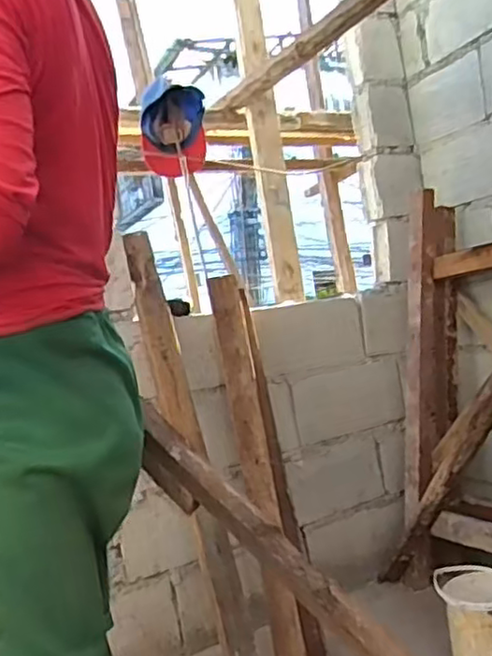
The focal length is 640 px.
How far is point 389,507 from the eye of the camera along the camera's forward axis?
6.501 ft

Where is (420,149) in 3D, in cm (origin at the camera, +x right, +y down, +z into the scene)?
(59.2, -58.5, 212.0)

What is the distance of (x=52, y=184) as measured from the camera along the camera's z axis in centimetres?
71.1

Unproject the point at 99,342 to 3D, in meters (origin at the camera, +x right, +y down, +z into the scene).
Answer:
(-0.167, 0.022, 0.789)

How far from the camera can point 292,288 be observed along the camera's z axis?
220.0cm

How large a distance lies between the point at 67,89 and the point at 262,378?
1.087 meters

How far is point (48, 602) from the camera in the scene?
69.7cm

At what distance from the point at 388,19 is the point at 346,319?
104.0 cm

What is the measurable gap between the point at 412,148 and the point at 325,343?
0.737 metres

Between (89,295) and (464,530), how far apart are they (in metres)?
1.361

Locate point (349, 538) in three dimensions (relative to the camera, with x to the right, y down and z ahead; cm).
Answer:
(32.2, 64.6, 188.9)

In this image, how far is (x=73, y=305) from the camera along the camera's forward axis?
74.8 centimetres

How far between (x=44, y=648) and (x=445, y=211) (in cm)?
161.7

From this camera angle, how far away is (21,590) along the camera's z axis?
690 mm

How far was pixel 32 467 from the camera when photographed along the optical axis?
2.270ft

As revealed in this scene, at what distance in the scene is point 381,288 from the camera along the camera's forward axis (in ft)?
6.929

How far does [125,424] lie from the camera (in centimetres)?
79.0
